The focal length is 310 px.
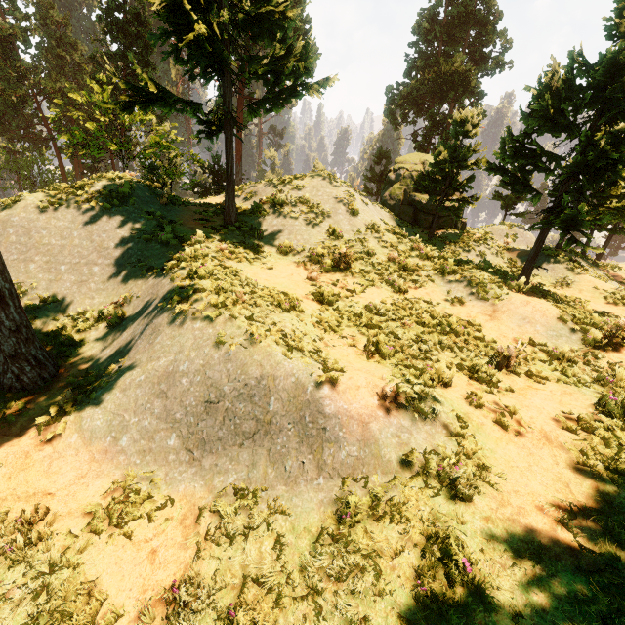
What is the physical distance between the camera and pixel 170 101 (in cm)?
989

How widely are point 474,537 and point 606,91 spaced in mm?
12953

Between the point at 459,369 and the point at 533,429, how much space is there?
187cm

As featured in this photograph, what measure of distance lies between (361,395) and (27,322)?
7.69 m

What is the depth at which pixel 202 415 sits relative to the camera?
5832 millimetres

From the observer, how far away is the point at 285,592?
13.1 ft

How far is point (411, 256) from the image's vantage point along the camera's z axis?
12.6 m

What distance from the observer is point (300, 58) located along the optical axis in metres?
10.2

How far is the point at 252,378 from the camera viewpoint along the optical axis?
18.7 feet

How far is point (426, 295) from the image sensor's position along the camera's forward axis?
10828 millimetres

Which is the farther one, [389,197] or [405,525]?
[389,197]

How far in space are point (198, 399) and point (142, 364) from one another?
5.72 feet

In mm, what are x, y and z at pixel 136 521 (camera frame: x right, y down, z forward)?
(-2809, 3338, 4980)

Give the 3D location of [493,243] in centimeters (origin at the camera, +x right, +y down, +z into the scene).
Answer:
(1024, -389, 1767)

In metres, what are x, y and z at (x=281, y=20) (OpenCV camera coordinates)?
(-0.99, -9.43, 10.08)

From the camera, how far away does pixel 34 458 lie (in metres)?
5.55

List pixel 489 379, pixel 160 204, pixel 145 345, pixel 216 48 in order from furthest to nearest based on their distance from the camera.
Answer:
1. pixel 160 204
2. pixel 216 48
3. pixel 145 345
4. pixel 489 379

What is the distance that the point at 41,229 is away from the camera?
10297 millimetres

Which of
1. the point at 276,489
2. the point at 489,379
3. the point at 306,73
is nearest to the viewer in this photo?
the point at 276,489

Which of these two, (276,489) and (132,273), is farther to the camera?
(132,273)

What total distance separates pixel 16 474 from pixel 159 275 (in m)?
5.74

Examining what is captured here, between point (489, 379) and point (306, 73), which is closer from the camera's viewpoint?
point (489, 379)

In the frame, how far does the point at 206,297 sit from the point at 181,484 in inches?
152
